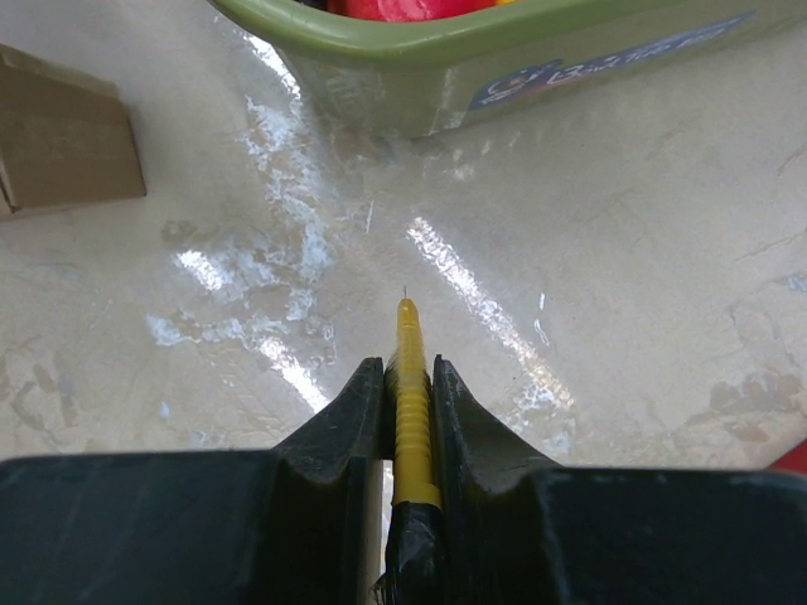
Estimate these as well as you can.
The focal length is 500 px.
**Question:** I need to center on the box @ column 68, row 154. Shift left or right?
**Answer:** Left.

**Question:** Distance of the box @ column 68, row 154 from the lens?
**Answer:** Approx. 22.3 centimeters.

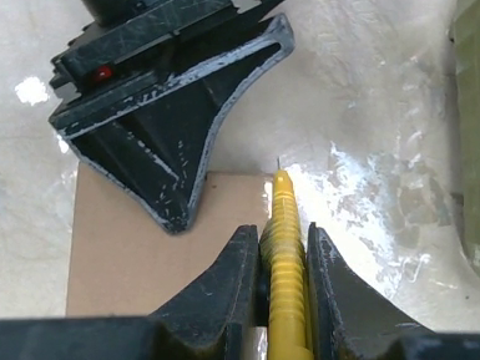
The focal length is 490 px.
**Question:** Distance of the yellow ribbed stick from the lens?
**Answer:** Approx. 9.9 centimeters.

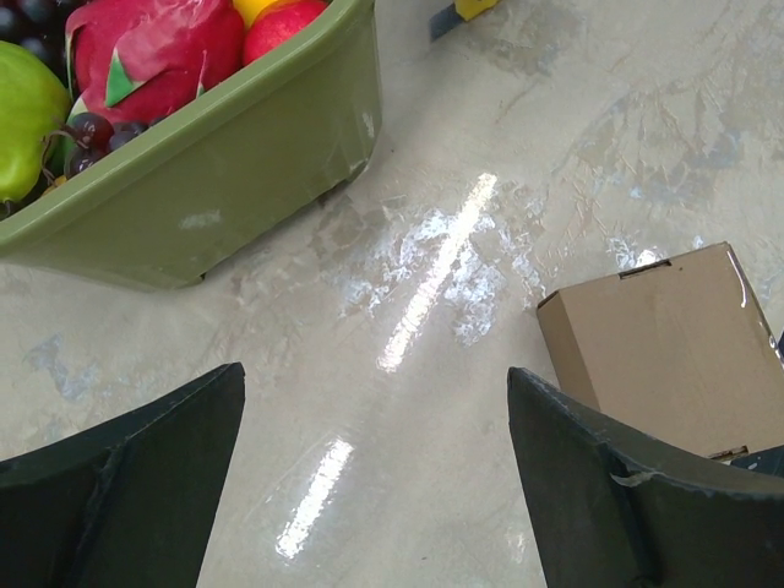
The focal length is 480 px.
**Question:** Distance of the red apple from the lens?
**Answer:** Approx. 27.3 centimeters.

